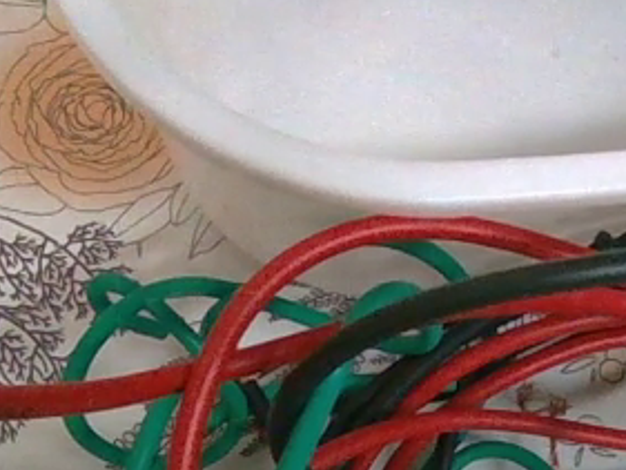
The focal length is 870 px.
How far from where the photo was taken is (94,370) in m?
0.16

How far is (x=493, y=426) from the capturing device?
0.402 feet

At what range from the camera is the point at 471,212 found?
0.10m

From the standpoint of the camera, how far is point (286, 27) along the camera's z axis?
188mm

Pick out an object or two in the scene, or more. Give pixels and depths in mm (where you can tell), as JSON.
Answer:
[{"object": "cables", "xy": [613, 444]}, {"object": "white dish", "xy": [571, 21], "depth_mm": 191}]

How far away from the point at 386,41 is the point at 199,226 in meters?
0.06

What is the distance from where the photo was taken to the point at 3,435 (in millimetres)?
154

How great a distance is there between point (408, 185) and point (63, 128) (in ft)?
0.32

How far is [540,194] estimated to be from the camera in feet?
0.34

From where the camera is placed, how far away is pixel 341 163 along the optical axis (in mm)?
104

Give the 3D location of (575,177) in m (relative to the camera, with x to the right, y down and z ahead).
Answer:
(0.032, -0.007, 0.103)

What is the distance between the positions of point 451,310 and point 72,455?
86 mm

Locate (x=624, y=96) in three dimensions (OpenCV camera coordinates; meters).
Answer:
(0.067, -0.030, 0.183)

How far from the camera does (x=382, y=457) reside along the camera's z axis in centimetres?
13.2

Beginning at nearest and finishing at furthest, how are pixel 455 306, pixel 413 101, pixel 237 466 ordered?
pixel 455 306 < pixel 237 466 < pixel 413 101

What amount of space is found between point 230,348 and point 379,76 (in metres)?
0.10

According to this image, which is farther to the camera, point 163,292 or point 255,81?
point 255,81

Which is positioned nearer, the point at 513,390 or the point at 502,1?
the point at 513,390
